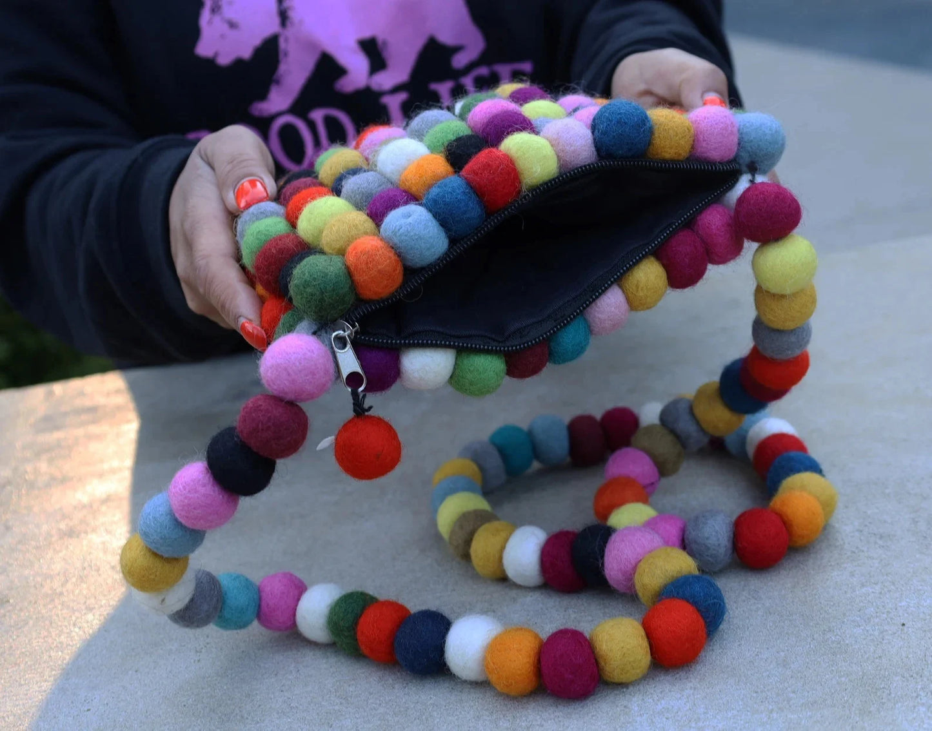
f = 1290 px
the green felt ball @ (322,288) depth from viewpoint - 15 inches.
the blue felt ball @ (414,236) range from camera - 16 inches.
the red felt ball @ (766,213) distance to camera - 16 inches.
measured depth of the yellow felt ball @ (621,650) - 16 inches.
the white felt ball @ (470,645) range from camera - 16 inches.
